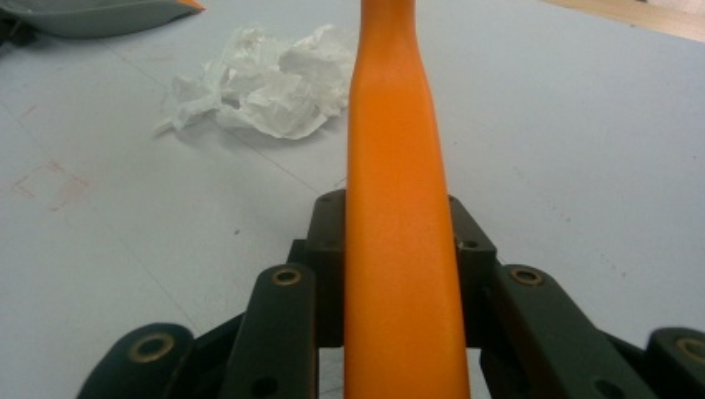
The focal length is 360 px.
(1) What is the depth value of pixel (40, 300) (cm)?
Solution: 18 centimeters.
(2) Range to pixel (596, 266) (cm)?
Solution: 17 centimeters.
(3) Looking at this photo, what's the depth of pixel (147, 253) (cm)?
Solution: 19 centimeters.
